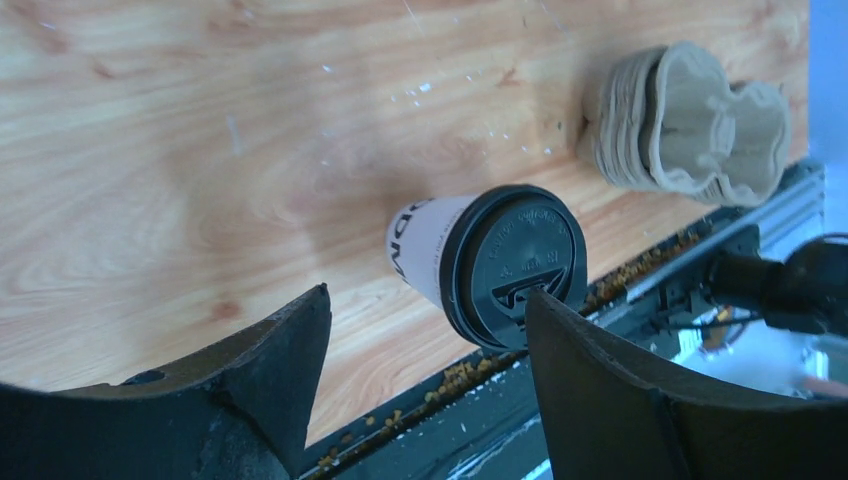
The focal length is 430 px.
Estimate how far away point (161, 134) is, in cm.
23.3
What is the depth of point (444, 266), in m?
0.210
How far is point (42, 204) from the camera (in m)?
0.213
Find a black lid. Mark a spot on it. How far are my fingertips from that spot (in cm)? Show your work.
Where the fingertips would meet: at (427, 294), depth ≈ 14.9 cm
Black lid: at (513, 254), depth ≈ 21.4 cm
Forward = object depth - fingertip depth = 21.4 - 14.9 = 6.5 cm
Right of the fingertips ≈ 4.2 cm
Down from the fingertips ≈ -1.2 cm
Total distance = sqrt(forward^2 + right^2 + down^2) = sqrt(6.5^2 + 4.2^2 + (-1.2)^2) = 7.8 cm
